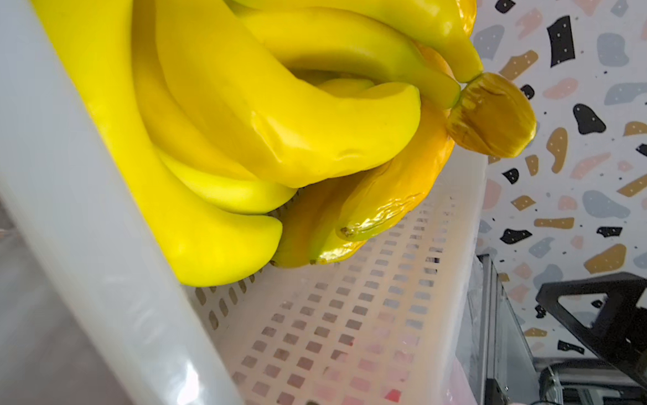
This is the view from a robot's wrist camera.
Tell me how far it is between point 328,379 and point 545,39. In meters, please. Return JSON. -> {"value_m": 0.499}
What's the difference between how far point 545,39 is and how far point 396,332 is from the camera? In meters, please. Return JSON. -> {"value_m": 0.318}
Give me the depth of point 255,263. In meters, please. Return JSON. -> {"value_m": 0.137}
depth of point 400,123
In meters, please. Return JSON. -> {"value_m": 0.162}
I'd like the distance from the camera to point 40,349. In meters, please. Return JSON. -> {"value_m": 0.126}
